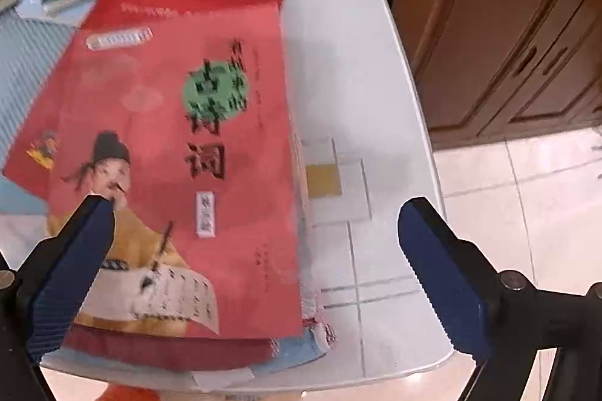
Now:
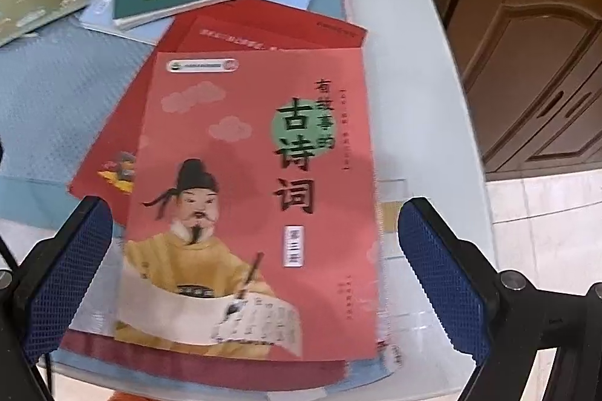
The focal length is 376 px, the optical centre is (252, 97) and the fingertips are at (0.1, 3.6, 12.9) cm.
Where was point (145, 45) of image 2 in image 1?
[72, 27]
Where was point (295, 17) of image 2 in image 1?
out of view
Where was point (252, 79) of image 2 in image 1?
[165, 47]
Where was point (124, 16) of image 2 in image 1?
[51, 0]
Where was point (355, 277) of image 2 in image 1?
[272, 246]
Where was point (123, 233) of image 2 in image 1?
[46, 209]
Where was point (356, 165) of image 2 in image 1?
[270, 125]
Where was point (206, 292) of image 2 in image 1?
[121, 264]
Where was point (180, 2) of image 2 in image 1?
out of view
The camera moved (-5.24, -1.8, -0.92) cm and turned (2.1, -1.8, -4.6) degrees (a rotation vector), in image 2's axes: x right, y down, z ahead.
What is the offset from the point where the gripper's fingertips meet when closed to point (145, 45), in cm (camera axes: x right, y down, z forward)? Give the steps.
Match in image 1: (72, 27)
Lens distortion: too large to triangulate
Estimated depth ≈ 32.8 cm
Right of the camera ≈ -9.7 cm
Down from the camera ≈ -4.8 cm
Offset = (right, down, depth) − fingertips = (-9.7, -4.8, 32.8) − (0.1, 3.6, 12.9) = (-9.8, -8.4, 19.9) cm
Would the fingertips close on that exact spot? no
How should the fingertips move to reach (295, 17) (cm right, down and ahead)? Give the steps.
Match in image 1: out of view, so can't triangulate
Estimated depth ≈ 31.2 cm
Right of the camera ≈ 3.6 cm
Down from the camera ≈ -6.8 cm
Offset = (right, down, depth) − fingertips = (3.6, -6.8, 31.2) − (0.1, 3.6, 12.9) = (3.5, -10.4, 18.3) cm
Would the fingertips close on that exact spot? no
